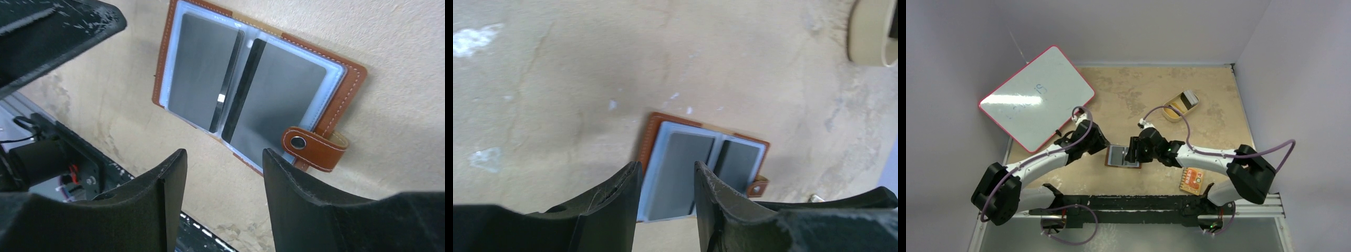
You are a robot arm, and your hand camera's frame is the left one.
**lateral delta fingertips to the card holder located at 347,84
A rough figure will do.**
right: 0.07 meters

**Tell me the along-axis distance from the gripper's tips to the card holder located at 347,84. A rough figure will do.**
0.02 meters

